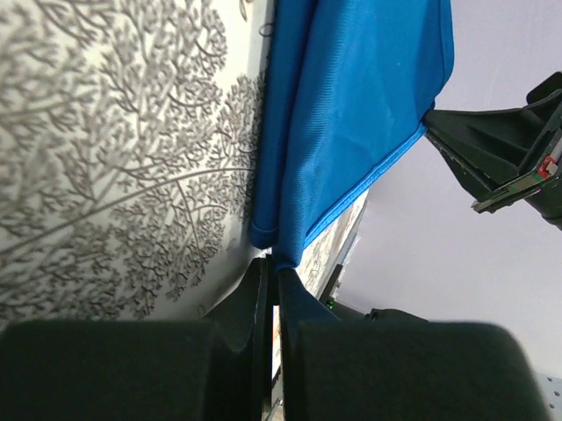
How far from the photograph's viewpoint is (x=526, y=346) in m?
0.790

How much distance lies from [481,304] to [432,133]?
64.1 cm

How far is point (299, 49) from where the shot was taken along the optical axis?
0.099m

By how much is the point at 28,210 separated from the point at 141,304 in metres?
0.040

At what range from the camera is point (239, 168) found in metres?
0.105

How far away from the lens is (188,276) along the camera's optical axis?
3.91 inches

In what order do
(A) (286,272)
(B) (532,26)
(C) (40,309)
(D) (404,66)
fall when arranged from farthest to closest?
(B) (532,26) → (D) (404,66) → (A) (286,272) → (C) (40,309)

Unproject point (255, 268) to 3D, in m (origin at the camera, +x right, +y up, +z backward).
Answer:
(-0.008, -0.019, -0.126)

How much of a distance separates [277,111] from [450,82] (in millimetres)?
629

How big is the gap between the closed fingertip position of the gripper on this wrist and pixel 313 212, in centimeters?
2.8

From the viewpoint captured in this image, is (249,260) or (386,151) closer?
(249,260)

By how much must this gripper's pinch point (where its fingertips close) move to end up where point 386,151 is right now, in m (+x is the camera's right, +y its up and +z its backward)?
(0.069, 0.057, -0.086)

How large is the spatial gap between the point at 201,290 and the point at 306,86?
66mm

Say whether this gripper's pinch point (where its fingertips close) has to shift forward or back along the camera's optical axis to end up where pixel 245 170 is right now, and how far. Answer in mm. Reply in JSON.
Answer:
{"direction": "back", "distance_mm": 40}

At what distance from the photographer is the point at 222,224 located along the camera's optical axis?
109mm

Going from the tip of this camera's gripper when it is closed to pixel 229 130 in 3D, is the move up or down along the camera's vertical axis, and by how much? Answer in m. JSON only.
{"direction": "up", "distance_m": 0.040}

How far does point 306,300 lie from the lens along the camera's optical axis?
0.318 feet

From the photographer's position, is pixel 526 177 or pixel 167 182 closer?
pixel 167 182

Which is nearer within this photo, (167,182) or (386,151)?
(167,182)

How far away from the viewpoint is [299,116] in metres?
0.108

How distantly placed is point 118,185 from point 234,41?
0.129 feet

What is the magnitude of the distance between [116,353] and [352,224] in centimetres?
61.2

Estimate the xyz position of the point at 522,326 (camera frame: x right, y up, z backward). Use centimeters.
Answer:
(50.3, -24.2, -77.8)

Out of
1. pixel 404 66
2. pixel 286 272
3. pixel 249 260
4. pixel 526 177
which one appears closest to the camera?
pixel 286 272

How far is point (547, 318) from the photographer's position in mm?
750

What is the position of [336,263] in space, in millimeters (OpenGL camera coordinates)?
(87, -84, -594)

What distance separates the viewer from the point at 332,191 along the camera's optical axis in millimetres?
182
